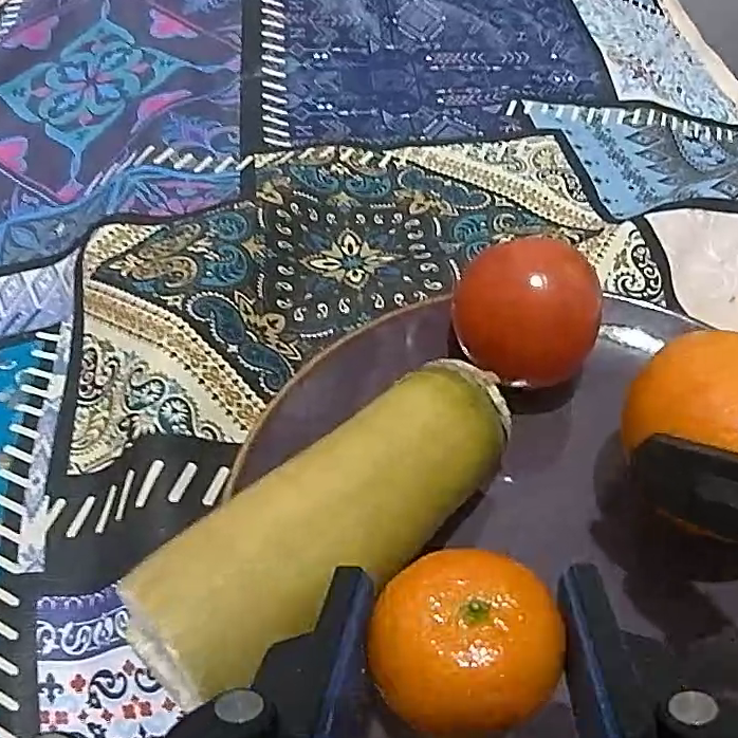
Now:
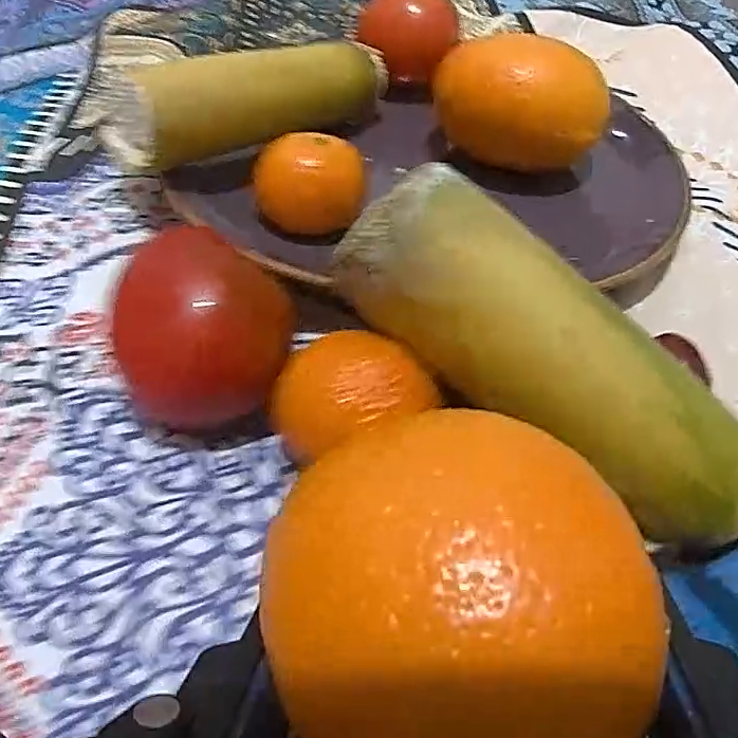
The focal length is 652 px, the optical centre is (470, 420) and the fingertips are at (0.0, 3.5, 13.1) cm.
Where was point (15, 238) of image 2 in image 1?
[45, 706]
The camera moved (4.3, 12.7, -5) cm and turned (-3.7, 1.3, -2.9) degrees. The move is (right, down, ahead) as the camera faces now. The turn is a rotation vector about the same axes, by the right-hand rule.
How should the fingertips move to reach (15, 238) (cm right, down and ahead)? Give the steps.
Match in image 1: (45, 706)
Lens distortion: too large to triangulate
Estimated depth ~ 18.4 cm
Right of the camera ~ -16.3 cm
Down from the camera ~ -6.5 cm
Offset = (right, down, depth) - fingertips = (-16.3, -6.5, 18.4) - (0.0, 3.5, 13.1) = (-16.3, -10.0, 5.3) cm
Between the fingers? no
